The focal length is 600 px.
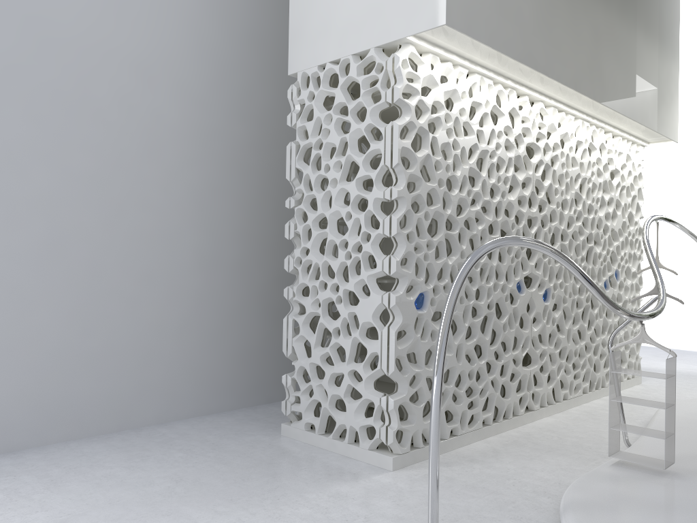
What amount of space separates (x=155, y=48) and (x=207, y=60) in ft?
1.79

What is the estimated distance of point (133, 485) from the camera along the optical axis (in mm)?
3960

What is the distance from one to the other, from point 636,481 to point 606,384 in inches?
138

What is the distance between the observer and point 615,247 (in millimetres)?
7264

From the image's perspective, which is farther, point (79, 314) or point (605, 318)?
point (605, 318)

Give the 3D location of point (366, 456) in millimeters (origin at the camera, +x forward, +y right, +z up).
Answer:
(4503, 135, -1455)

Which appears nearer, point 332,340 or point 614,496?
point 614,496

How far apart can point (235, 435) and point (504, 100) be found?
3.79 metres

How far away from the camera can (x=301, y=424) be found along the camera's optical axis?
16.5 ft

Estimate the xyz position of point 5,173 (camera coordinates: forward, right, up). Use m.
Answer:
(4.57, -2.60, 0.67)

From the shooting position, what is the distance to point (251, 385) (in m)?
6.22

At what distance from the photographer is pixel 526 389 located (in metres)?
5.72

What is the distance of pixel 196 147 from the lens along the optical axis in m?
5.74

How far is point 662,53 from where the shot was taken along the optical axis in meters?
7.22

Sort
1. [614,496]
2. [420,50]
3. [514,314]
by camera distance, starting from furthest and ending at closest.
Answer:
[514,314]
[420,50]
[614,496]

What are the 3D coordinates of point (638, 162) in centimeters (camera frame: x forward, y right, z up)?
(779, 374, 128)

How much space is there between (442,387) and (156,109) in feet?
12.2

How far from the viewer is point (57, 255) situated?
4.85 meters

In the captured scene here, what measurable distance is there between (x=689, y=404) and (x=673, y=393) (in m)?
2.46

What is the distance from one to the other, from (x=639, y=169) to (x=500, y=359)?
13.1 feet

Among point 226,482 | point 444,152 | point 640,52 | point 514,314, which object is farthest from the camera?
point 640,52

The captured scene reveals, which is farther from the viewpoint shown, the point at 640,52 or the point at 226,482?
the point at 640,52

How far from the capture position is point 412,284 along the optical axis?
14.9 ft
